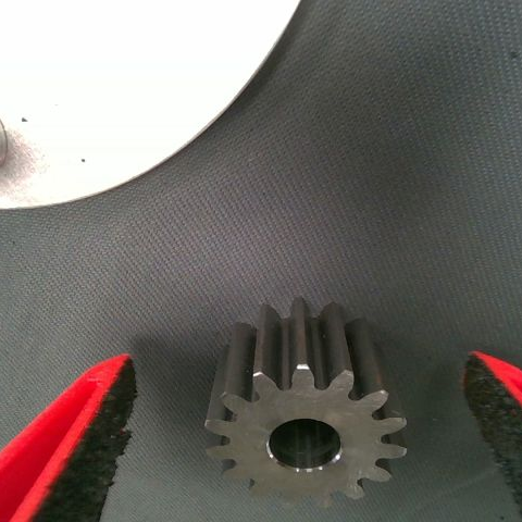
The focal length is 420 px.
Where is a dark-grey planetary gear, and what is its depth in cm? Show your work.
Pixel: (327, 434)
Opposite edges: (212, 389), (401, 414)
Span in the image = √((401 − 212)² + (414 − 389)²) = 191 px
Actual span ≈ 3.8 cm
Depth = focal length × actual span ÷ span in the image = 420 × 3.8 ÷ 191 = 8.4 cm
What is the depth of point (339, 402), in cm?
7.8
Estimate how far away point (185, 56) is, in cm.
7.3
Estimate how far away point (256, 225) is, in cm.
9.1
